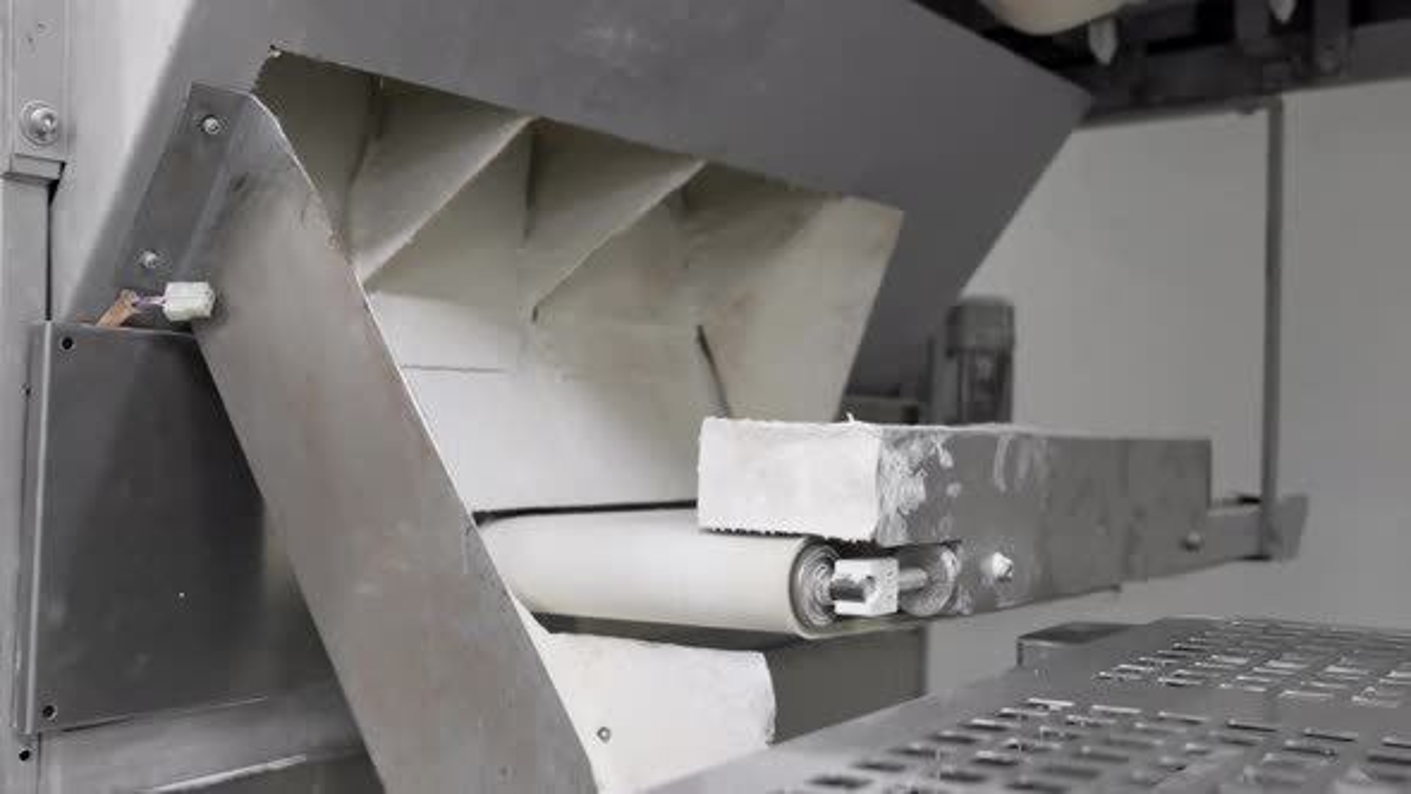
Prompt: What is the longest measurement of the metal plate with holes at (x=147, y=541)?
Response: Approximately 0.9 ft.

Prompt: What is the longest measurement of the vertical metal column at (x=1271, y=333)?
Response: Approximately 1.6 ft.

Prompt: Tell me which of the metal plate with holes at (x=147, y=541) and the vertical metal column at (x=1271, y=333) is more distant from the lens.
Response: The vertical metal column.

Prompt: dist the vertical metal column at (x=1271, y=333) to the white conveyor belt at (x=651, y=570)?
Response: Approximately 3.3 ft.

